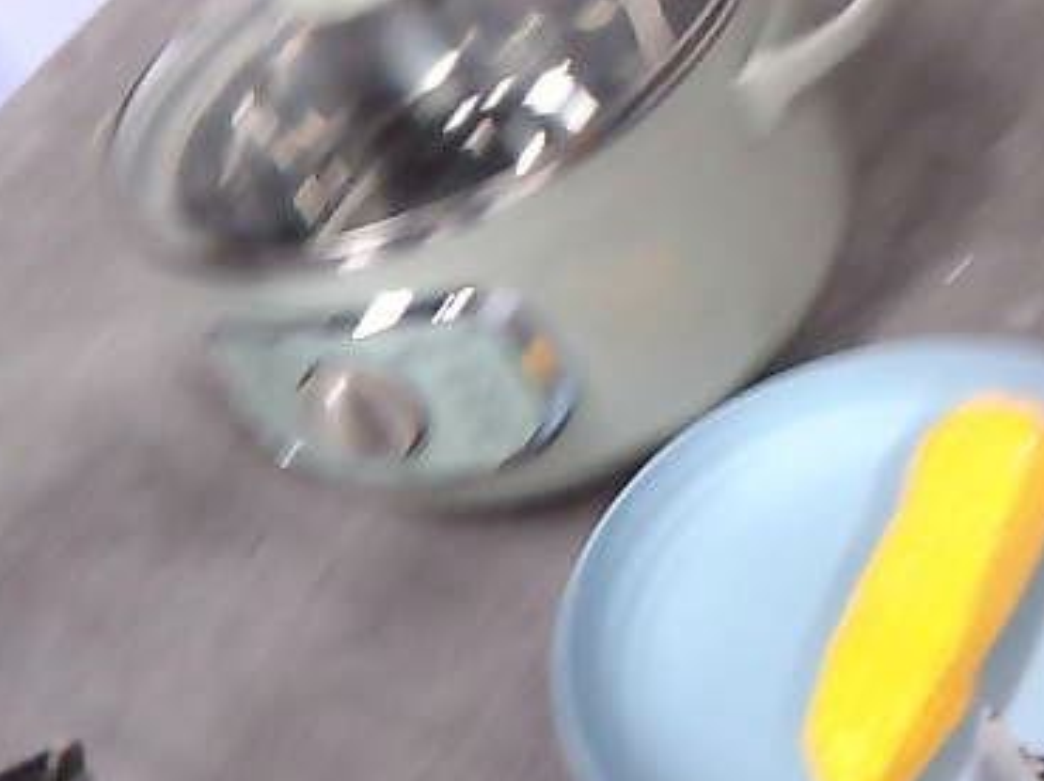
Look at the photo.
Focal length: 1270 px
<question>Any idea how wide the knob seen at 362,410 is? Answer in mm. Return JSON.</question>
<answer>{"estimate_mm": 40}</answer>
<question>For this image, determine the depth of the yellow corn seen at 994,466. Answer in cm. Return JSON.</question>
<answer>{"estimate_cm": 35.4}</answer>
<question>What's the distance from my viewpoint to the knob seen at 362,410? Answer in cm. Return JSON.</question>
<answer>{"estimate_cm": 39.5}</answer>
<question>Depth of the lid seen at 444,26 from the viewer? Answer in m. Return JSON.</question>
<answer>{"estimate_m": 0.510}</answer>
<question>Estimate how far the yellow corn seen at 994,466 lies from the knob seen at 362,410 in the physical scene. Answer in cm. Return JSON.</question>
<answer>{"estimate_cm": 18.7}</answer>
